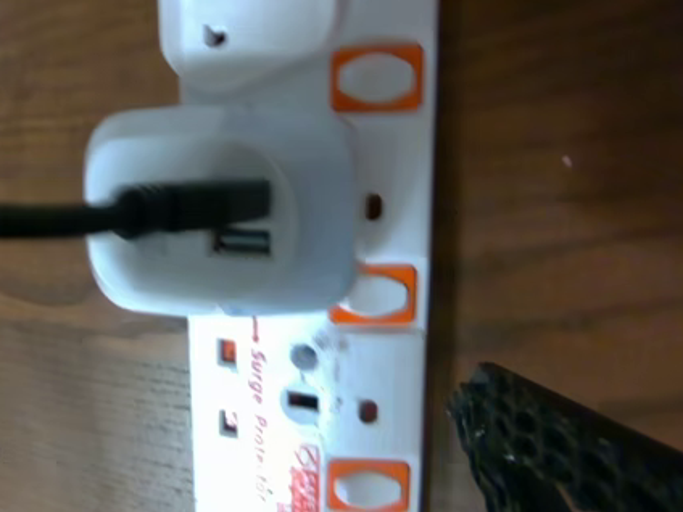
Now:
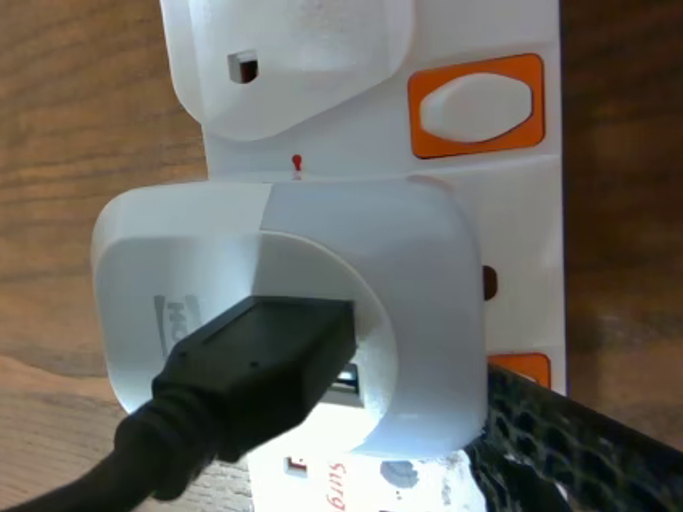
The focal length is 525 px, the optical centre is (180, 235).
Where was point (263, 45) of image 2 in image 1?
[231, 19]
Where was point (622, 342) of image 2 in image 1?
[476, 272]
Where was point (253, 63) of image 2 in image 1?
[222, 33]
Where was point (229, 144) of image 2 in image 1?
[200, 93]
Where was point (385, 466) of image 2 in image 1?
[294, 354]
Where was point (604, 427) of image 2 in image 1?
on the gripper
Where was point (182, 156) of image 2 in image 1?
hidden
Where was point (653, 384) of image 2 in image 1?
[495, 305]
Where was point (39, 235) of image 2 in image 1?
[31, 178]
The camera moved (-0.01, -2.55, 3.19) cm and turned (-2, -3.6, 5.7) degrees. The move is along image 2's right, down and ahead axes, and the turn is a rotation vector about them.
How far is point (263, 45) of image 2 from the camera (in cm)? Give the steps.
In image 1: (231, 19)
Lens distortion: small
With the camera's turn undone = (231, 19) rotated by (2, 3.6, -5.7) degrees = (242, -10)
Disparity in y = -10 − 45 = -55 px
Pixels from centre = -10 − 235 = -245 px
Depth = (focal length × move down − pixels from centre × move ahead) / disparity = (525 × (-2.55) − (-245) × 3.19) / (-55) = (-1338.75 − (-781.55)) / (-55) = -557.2 / (-55) = 10.1 cm
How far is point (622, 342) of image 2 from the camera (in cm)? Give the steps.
In image 1: (476, 272)
Lens distortion: small
With the camera's turn undone = (476, 272) rotated by (2, 3.6, -5.7) degrees = (522, 222)
Disparity in y = 222 − 342 = -120 px
Pixels from centre = 222 − 235 = -13 px
Depth = (focal length × move down − pixels from centre × move ahead) / disparity = (525 × (-2.55) − (-13) × 3.19) / (-120) = (-1338.75 − (-41.47)) / (-120) = -1297.28 / (-120) = 10.8 cm
